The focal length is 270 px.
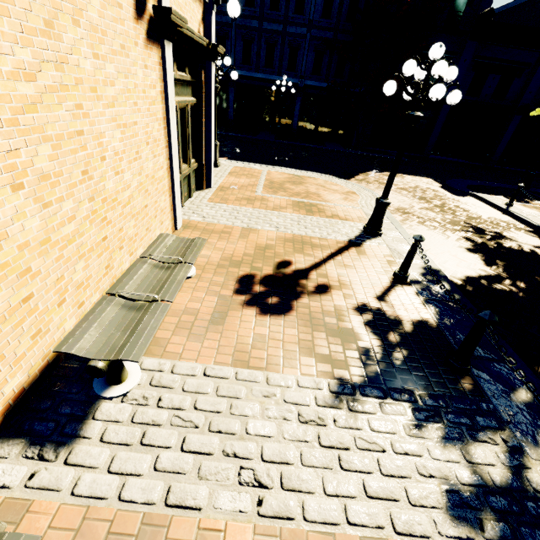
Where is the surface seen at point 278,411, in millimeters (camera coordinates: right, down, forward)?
(87, 1388, 2652)

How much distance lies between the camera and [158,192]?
15.1 ft

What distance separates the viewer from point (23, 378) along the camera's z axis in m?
2.36

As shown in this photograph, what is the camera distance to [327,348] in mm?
3441

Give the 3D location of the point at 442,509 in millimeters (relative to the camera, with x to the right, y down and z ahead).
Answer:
(1373, 1903, 2148)

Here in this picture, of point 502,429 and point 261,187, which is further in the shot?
point 261,187

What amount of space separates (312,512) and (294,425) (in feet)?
2.09

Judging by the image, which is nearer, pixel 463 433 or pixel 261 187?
pixel 463 433

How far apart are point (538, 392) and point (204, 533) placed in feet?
12.8

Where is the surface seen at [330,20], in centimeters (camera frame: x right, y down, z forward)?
(394, -1629, 1764)

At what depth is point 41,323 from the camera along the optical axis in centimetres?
248

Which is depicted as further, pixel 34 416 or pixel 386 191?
pixel 386 191

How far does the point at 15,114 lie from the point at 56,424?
2495mm

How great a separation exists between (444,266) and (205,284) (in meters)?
5.25

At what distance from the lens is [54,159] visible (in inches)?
93.8

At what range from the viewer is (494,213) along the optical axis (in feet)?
33.5

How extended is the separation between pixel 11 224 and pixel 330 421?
3198 mm

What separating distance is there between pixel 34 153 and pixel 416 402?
4279 millimetres

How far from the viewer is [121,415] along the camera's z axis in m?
2.44

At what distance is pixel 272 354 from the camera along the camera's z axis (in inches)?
128

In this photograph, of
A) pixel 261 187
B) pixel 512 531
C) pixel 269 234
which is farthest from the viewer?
pixel 261 187

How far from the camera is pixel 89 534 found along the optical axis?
71.5 inches

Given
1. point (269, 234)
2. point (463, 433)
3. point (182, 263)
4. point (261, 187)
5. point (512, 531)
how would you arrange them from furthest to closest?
point (261, 187), point (269, 234), point (182, 263), point (463, 433), point (512, 531)
